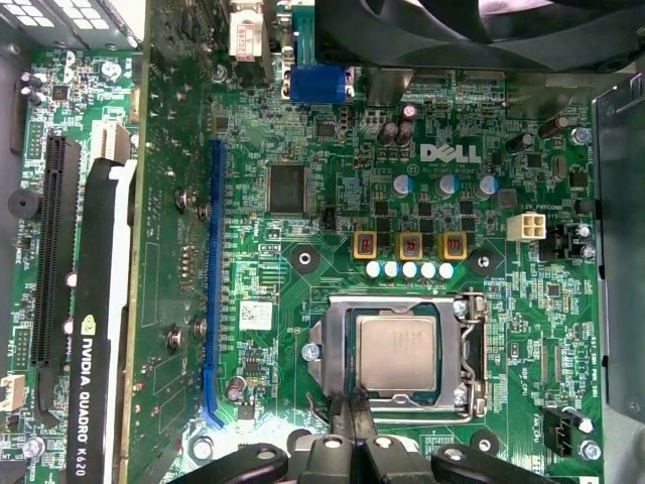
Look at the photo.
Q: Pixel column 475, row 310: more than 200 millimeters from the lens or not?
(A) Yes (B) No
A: (B)
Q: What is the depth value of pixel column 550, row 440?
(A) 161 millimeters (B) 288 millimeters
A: (A)
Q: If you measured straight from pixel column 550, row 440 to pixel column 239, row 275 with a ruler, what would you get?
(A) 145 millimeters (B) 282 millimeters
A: (A)
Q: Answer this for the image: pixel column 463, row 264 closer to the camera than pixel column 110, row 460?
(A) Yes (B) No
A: (B)
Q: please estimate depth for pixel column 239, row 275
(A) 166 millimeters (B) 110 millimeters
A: (A)
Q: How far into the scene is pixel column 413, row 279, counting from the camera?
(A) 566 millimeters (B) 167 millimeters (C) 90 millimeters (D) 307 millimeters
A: (B)
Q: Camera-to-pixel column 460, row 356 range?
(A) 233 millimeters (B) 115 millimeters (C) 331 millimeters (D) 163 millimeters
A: (D)
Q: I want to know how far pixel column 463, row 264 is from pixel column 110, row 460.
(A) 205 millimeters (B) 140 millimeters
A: (B)
